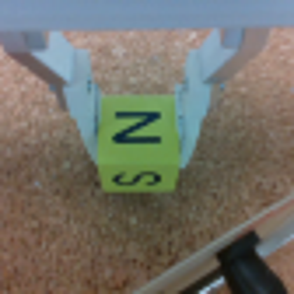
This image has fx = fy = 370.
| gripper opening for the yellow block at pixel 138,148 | 0.035 m. |
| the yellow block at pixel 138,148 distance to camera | 0.165 m. |
